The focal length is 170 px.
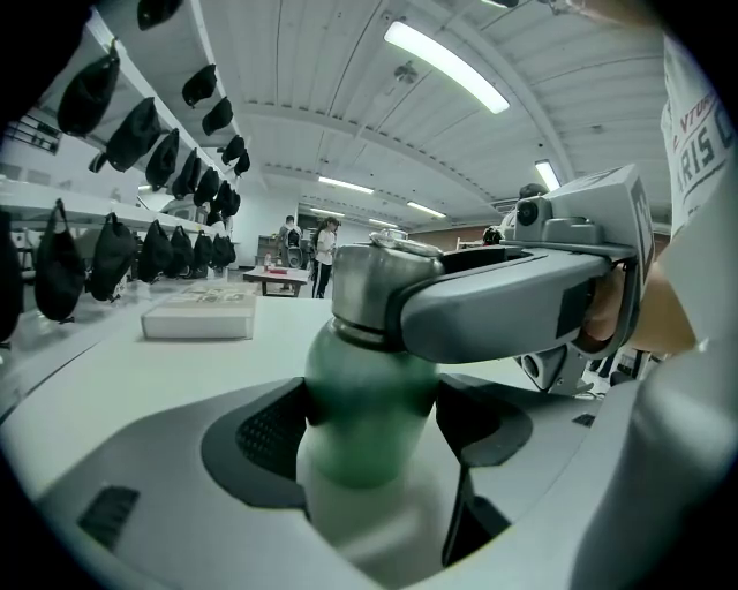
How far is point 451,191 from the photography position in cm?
351.6

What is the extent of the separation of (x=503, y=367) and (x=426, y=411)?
0.257m

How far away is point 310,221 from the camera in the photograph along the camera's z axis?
4808 millimetres

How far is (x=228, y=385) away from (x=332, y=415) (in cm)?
13.9

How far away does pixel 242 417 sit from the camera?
54 mm

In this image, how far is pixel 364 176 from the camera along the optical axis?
3607 mm

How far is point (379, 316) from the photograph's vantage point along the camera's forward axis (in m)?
0.075

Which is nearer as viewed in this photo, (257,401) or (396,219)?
(257,401)

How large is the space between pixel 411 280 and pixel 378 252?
17 mm

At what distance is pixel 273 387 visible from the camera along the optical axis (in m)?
0.084

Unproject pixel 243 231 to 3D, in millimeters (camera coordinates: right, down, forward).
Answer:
(-3571, -1734, 4110)

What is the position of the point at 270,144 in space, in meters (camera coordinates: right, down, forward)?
(-1.880, -2.771, 2.392)

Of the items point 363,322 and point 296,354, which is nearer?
point 363,322

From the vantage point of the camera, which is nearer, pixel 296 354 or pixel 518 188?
pixel 296 354

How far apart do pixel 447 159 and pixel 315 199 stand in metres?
3.732

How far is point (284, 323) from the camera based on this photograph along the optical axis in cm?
31.5

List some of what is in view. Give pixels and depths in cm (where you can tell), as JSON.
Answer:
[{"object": "pale green bottle", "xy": [371, 428], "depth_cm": 8.1}, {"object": "white flat box", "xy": [197, 319]}]

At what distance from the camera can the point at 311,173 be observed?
3.587 meters
